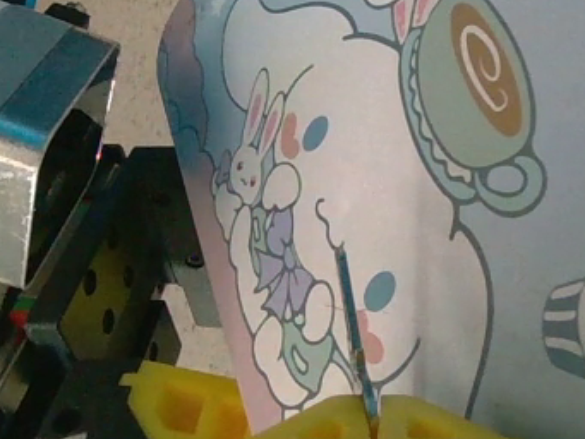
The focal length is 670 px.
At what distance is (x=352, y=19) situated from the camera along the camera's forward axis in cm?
12.2

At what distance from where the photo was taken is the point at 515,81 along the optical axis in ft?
0.299

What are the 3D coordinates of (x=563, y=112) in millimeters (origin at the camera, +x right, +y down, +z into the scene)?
(36, -14, 84)

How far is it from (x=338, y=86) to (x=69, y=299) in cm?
8.2

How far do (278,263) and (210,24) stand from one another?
6.8 cm

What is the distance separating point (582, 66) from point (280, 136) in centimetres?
6.8

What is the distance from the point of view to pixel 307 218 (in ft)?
0.419

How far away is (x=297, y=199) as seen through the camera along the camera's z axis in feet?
0.429

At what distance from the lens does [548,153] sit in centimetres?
8.6

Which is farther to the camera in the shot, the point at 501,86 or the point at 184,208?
the point at 184,208

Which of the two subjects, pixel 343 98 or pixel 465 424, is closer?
pixel 465 424

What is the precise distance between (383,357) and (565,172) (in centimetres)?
4.3

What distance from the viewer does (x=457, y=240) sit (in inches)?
3.85

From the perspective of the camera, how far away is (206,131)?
0.163 m

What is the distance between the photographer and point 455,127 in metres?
0.100

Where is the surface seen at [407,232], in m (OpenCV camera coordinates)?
(0.018, 0.002, 0.106)

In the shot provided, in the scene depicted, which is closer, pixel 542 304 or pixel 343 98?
pixel 542 304
